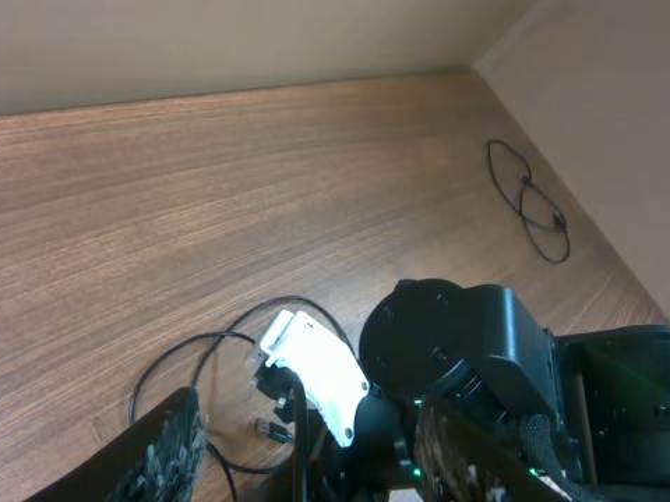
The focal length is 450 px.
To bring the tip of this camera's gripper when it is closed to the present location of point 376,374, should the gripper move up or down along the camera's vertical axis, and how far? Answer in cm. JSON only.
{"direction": "down", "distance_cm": 2.0}

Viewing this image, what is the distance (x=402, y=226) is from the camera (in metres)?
0.618

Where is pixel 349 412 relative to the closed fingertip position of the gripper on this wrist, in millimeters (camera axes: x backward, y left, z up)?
(-172, -14, -61)

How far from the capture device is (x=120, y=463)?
60 mm

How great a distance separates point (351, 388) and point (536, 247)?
0.611 m

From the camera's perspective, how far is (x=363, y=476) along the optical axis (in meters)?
0.263

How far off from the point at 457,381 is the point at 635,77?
0.906 metres

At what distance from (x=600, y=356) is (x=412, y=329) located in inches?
3.74

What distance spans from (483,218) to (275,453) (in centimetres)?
50.8

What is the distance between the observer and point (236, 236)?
46.9 centimetres

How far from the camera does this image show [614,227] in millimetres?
942

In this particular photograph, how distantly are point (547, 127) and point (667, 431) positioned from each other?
0.905 metres

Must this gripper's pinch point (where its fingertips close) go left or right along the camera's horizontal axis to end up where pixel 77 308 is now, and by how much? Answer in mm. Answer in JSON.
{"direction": "left", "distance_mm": 203}

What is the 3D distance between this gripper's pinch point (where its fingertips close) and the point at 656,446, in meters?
0.166

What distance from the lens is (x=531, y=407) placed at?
0.640ft

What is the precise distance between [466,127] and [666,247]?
0.453 meters

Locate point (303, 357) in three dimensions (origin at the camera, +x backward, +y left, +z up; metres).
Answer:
(-0.270, 0.019, -0.064)

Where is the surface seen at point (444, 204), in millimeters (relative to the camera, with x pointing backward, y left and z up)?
(-696, -165, 71)

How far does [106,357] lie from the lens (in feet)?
1.149

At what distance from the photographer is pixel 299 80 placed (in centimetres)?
66.0

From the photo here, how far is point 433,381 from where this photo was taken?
7.14 inches

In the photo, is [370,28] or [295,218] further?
[370,28]

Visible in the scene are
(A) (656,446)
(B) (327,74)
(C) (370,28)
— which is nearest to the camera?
(A) (656,446)

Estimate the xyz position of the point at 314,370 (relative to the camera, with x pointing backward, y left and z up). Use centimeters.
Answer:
(-26.8, 1.2, -7.1)

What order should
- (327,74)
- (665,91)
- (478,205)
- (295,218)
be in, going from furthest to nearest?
1. (665,91)
2. (478,205)
3. (327,74)
4. (295,218)

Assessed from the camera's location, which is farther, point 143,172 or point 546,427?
point 143,172

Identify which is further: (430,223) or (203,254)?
(430,223)
